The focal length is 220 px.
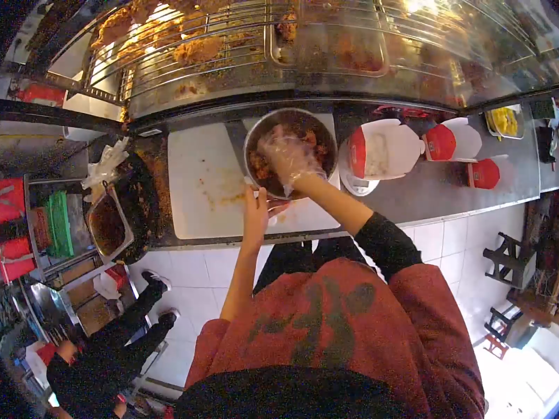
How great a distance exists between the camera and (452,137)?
0.37 meters

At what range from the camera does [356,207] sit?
33.0cm

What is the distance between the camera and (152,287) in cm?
140.7

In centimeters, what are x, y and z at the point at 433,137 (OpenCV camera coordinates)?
(38.5, -18.2, 41.6)

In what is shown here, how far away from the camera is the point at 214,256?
4.858 feet

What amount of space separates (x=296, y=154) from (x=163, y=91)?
0.34m

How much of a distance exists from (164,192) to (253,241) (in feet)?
1.05

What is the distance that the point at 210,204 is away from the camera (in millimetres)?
528

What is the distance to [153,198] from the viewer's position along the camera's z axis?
51.0 centimetres

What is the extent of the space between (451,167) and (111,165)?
999 millimetres

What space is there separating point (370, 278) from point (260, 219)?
226mm

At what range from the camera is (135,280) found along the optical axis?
1.37 m

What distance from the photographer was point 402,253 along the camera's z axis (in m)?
0.27

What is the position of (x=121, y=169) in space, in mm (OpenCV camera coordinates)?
(-450, -109, 476)

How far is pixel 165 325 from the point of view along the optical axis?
1.42m

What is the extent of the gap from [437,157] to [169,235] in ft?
2.47

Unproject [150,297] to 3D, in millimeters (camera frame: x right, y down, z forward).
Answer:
(-1051, 710, 1395)
